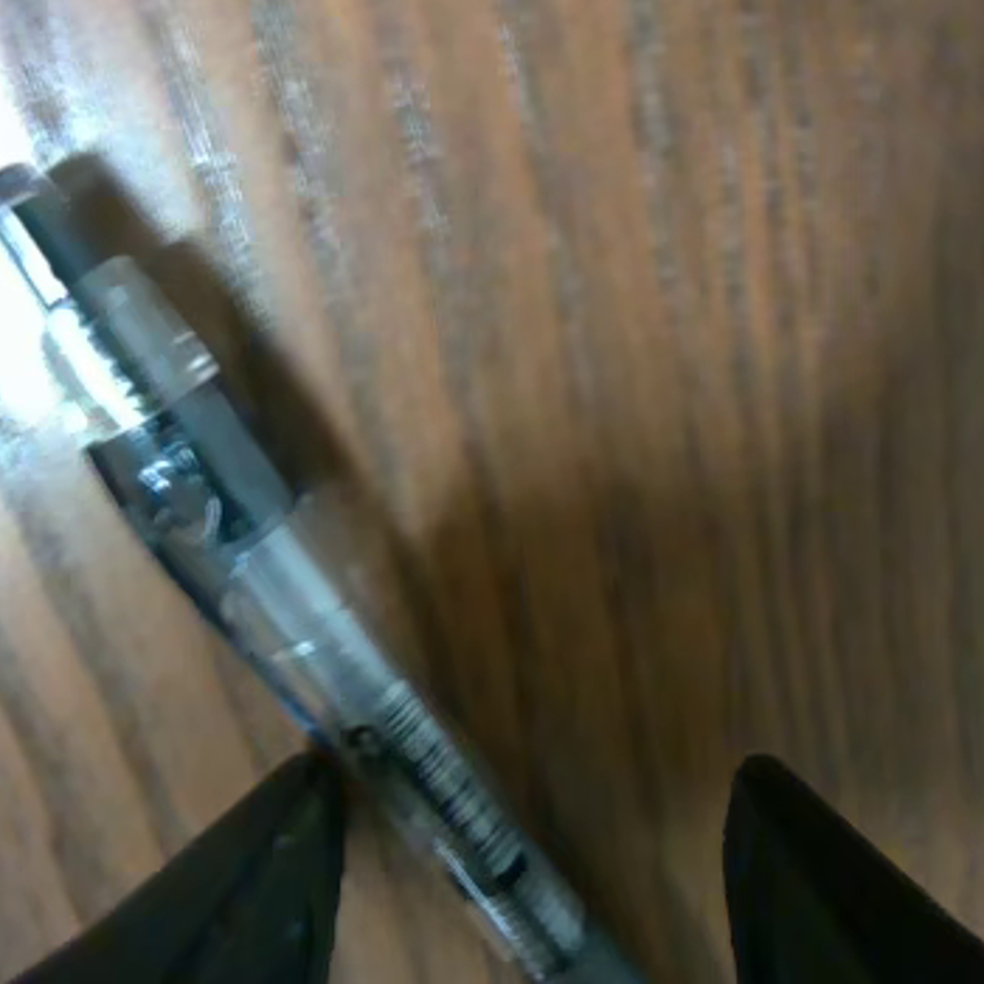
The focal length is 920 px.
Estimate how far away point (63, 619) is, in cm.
8.8
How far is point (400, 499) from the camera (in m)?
0.086
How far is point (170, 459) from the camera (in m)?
0.077
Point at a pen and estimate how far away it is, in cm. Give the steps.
Position in the image: (223, 518)
Opposite edges: (230, 641), (335, 560)
Apparent size = √((335 - 230)² + (641 - 560)²) = 133 px
True size ≈ 1.2 cm
Distance from the camera = focal length × true size / apparent size = 920 × 1.2 / 133 = 8.3 cm
